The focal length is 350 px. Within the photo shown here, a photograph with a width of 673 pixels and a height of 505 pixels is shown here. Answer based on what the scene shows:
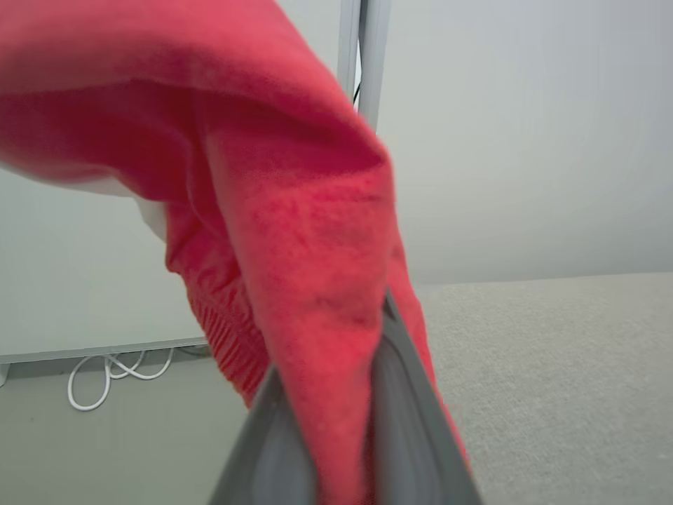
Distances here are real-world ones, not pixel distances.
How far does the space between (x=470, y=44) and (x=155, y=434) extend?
2.896ft

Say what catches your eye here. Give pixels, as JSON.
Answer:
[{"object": "garment", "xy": [297, 231]}]

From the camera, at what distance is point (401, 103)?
1.947ft

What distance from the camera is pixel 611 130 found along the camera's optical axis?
0.69 metres

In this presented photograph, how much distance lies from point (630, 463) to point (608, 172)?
29.28 inches

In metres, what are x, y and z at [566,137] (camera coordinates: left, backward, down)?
(-0.476, -0.680, -0.240)

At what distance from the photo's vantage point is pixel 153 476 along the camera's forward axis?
0.56 meters

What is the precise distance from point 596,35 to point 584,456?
72.9 cm

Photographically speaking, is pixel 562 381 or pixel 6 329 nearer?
pixel 562 381

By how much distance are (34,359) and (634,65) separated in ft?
4.35

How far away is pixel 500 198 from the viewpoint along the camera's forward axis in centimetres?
72.0

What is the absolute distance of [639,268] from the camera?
908 millimetres

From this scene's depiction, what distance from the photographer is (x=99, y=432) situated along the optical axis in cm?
61.7

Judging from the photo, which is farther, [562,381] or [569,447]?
[562,381]

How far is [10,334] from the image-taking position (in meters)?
0.64

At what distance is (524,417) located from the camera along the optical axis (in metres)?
0.26

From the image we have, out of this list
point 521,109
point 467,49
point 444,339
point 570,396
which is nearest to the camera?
point 570,396

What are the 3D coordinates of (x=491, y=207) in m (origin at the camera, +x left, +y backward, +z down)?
(-0.336, -0.728, -0.098)
